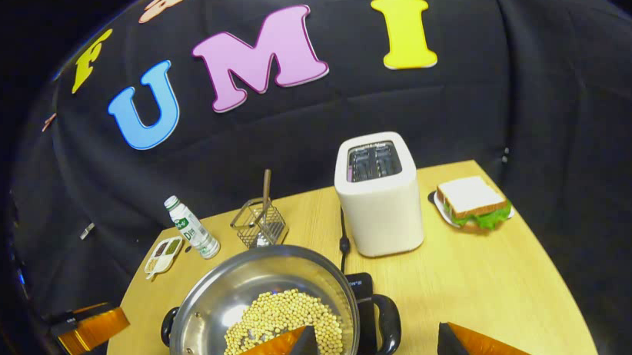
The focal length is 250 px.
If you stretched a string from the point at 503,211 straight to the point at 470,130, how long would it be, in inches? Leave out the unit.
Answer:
19.2
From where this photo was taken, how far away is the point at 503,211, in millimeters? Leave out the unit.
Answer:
326
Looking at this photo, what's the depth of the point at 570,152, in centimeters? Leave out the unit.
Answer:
42.7
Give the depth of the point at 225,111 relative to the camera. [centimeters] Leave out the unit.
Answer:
74.2
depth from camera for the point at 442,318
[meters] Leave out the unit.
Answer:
0.249
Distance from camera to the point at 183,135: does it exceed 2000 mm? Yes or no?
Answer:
No.
